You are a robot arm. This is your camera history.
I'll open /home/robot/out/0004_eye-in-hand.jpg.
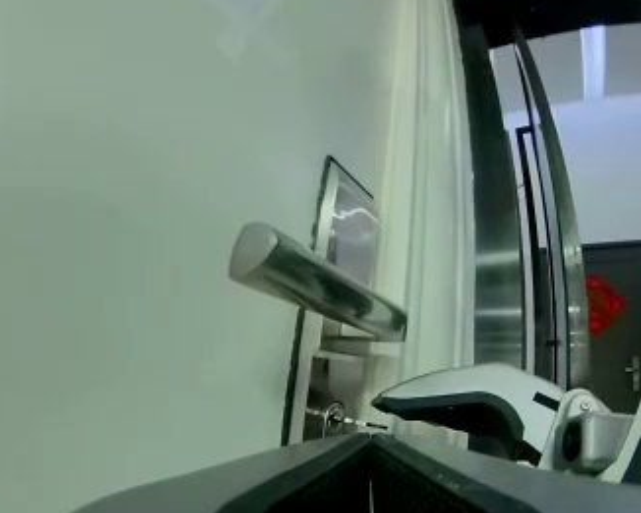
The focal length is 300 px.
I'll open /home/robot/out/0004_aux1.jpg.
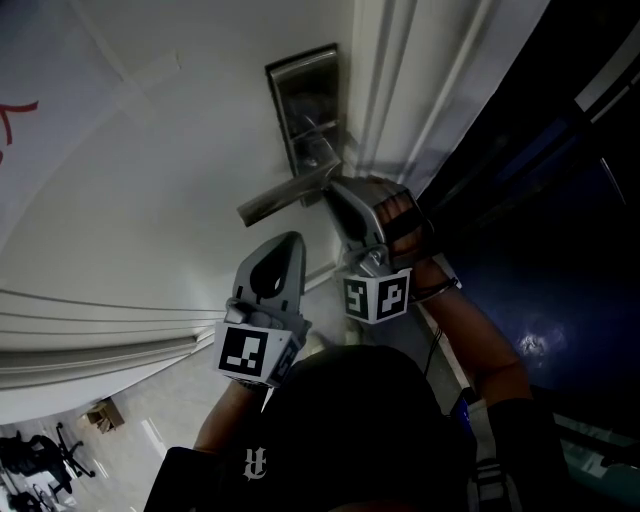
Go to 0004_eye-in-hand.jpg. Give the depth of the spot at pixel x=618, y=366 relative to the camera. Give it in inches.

63.0 in

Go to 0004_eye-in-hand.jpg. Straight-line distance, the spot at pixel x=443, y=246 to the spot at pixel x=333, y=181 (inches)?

5.8 in

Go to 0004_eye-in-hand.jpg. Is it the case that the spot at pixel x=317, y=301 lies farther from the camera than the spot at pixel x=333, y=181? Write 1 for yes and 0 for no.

0

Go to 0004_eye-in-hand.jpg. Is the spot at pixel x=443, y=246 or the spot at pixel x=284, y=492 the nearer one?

the spot at pixel x=284, y=492

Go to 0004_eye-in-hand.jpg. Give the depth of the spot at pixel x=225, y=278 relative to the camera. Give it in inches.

6.2 in

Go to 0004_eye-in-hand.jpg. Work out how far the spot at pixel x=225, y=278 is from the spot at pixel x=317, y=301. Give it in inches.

2.5 in

